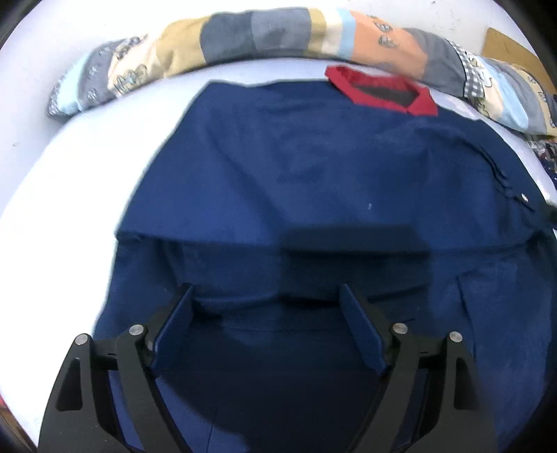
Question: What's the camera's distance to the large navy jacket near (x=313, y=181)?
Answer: 5.9 inches

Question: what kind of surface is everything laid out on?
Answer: It's a plain white surface, possibly a bed or a covered table.

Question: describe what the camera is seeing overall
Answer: A dark navy garment with a red collar is spread out and partly folded over on a white surface. A long padded patchwork roll in muted colours runs along the far edge. Two dark gripper fingers reach in from the bottom of the frame.

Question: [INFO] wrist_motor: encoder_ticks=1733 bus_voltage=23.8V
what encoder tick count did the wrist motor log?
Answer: The wrist motor logged 1733 encoder ticks.

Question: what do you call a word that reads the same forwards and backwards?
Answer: a palindrome

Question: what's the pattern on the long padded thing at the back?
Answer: patchwork-style blocks in grey, cream, yellow and pale blue

